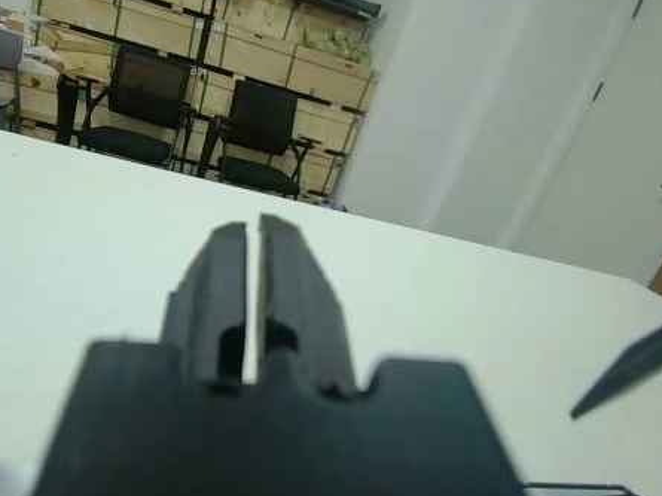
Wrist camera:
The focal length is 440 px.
(1) Give the depth of the spot at 658,200 relative to the camera. Report lengths in centimetres.
Solution: about 230 centimeters
(2) Does the spot at 332,85 fall at a range of less than 110 centimeters from the camera? Yes or no?
Solution: no
(3) distance from the spot at 371,261 to the spot at 658,200? Report lengths in centimetres.
Solution: about 229 centimeters
(4) From the viewpoint of this shot, is the spot at 543,140 under 100 centimeters away? Yes or no?
Solution: no
(5) Find the depth of the spot at 528,388. Report lengths in centimetres.
Solution: about 37 centimeters
